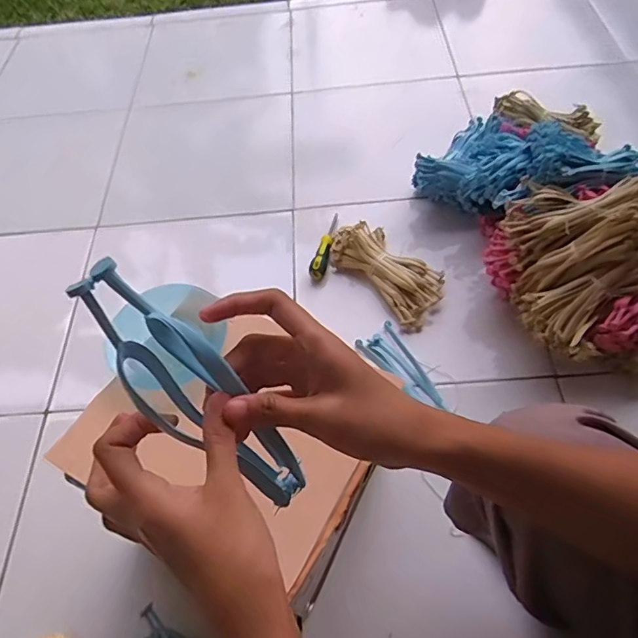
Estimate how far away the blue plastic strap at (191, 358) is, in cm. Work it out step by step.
Edges: (106, 257), (278, 506)
True size parallel to the image plane ≈ 16.9 cm
Size in pixels = √((278 − 106)² + (506 − 257)²) = 303 px
Focal length ≈ 510 px
Depth = focal length × true size / size in pixels = 510 × 16.9 / 303 = 28.4 cm
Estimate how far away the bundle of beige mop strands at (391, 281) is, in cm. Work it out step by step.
Edges: (334, 235), (434, 308)
True size parallel to the image plane ≈ 21.6 cm
Size in pixels = √((434 − 334)² + (308 − 235)²) = 124 px
Depth = focal length × true size / size in pixels = 510 × 21.6 / 124 = 88.8 cm
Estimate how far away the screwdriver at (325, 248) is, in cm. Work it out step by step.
Edges: (336, 213), (313, 281)
True size parallel to the image plane ≈ 13.2 cm
Size in pixels = √((336 − 313)² + (281 − 213)²) = 72 px
Depth = focal length × true size / size in pixels = 510 × 13.2 / 72 = 93.5 cm
